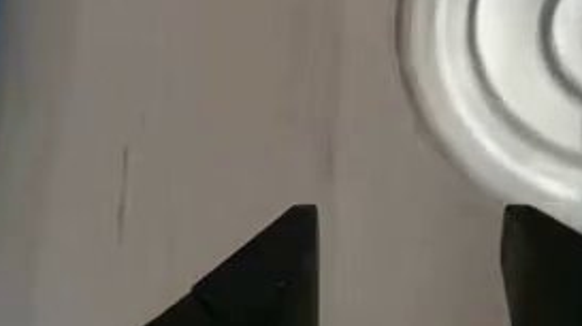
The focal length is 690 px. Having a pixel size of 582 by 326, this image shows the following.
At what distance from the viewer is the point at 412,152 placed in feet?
0.588

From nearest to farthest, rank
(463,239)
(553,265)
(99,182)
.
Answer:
(553,265)
(463,239)
(99,182)

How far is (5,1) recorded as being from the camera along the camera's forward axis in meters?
0.243

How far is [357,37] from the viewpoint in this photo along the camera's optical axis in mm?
192

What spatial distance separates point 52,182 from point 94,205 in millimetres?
18

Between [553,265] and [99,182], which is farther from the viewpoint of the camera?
[99,182]

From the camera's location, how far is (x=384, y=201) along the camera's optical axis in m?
0.179

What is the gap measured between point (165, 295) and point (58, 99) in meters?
0.075

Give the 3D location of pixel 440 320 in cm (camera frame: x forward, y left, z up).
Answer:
(16.8, -3.6, -3.8)

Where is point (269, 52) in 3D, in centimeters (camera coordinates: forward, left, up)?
(20.1, 0.6, 3.3)

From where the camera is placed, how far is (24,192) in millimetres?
222

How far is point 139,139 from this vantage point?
21.1cm

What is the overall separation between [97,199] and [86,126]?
0.94 inches

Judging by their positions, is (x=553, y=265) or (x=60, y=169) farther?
(x=60, y=169)

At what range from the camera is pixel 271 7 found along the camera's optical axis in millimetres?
204

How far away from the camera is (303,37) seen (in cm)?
19.8

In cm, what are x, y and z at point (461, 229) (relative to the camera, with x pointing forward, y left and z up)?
(17.1, -4.3, -1.6)

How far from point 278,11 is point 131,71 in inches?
1.99

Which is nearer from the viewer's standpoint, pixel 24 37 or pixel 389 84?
pixel 389 84

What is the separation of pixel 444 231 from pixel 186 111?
0.084 m

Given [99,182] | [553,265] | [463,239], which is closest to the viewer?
[553,265]

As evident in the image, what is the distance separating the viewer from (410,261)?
0.174 m

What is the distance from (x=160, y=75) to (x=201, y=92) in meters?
0.016
